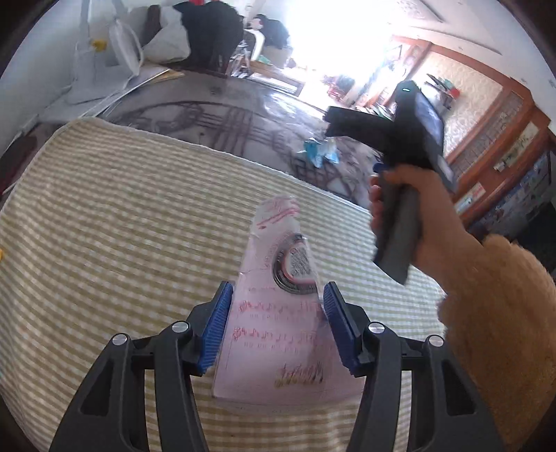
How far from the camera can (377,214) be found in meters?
0.184

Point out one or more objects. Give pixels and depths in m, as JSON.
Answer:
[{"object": "checked cloth", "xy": [122, 216], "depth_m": 0.163}]

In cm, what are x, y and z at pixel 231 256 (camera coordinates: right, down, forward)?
(-4.3, 1.9, 19.2)

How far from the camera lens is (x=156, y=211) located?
183 mm

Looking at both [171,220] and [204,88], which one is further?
[204,88]

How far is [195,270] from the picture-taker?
6.68 inches

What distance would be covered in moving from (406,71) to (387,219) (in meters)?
4.292

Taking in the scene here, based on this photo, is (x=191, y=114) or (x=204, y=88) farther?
(x=204, y=88)

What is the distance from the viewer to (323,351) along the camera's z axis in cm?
9.9

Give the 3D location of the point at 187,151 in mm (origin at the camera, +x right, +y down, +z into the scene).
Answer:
(-117, -108, 244)

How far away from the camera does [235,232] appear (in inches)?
8.15

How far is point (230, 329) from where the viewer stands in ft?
0.324

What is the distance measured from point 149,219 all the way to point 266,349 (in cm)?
15.7

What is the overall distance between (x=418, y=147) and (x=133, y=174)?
279 mm

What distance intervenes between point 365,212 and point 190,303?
0.287 metres

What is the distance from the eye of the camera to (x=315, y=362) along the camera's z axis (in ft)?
0.313

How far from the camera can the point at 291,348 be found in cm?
9.8

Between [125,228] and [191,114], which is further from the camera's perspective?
[191,114]
